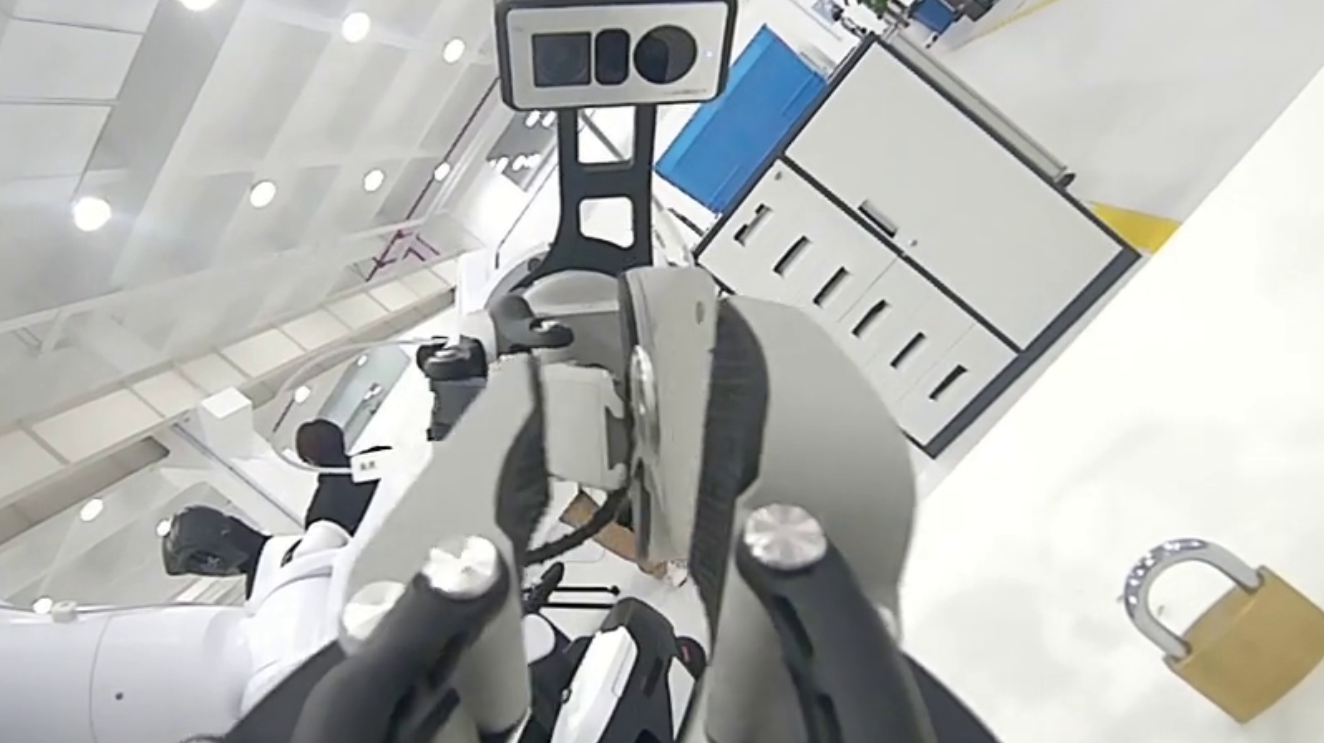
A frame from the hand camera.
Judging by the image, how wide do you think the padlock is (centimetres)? 4.3 centimeters
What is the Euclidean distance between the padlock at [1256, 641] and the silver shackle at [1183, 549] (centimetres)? 3.8 centimeters
